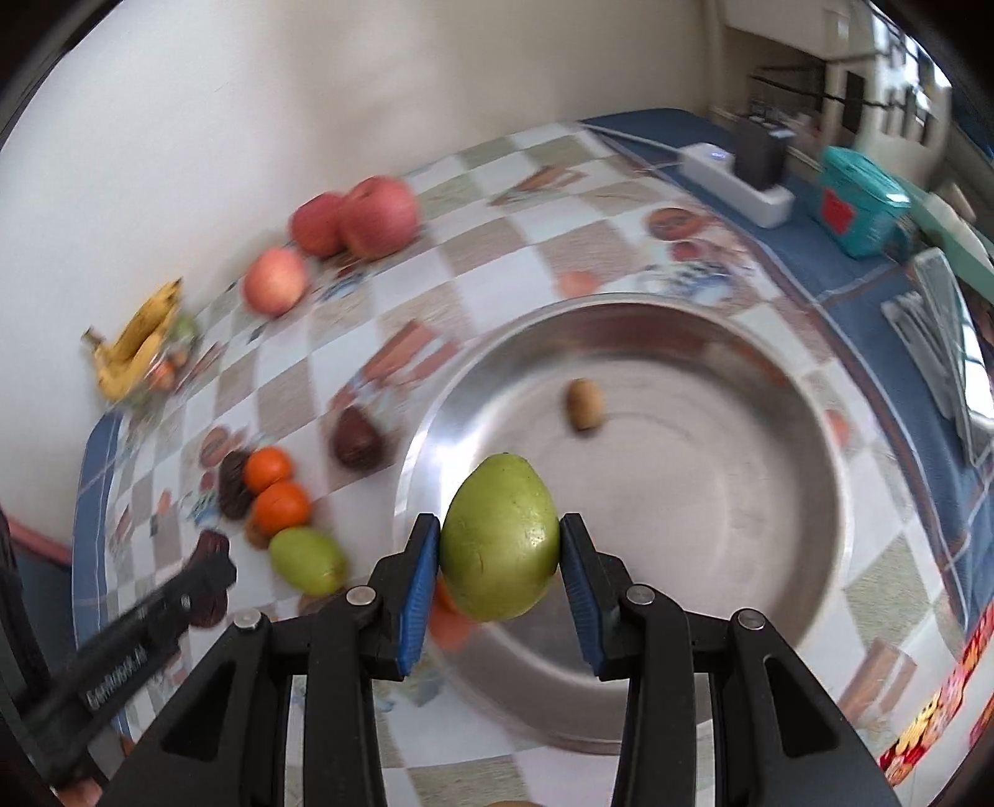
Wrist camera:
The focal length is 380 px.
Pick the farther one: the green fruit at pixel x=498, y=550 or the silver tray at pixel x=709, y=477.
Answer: silver tray
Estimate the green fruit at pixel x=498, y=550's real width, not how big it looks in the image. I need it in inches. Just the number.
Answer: 1.4
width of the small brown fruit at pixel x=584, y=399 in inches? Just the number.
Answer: 0.8
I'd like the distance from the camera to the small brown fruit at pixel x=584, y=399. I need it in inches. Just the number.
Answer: 8.0
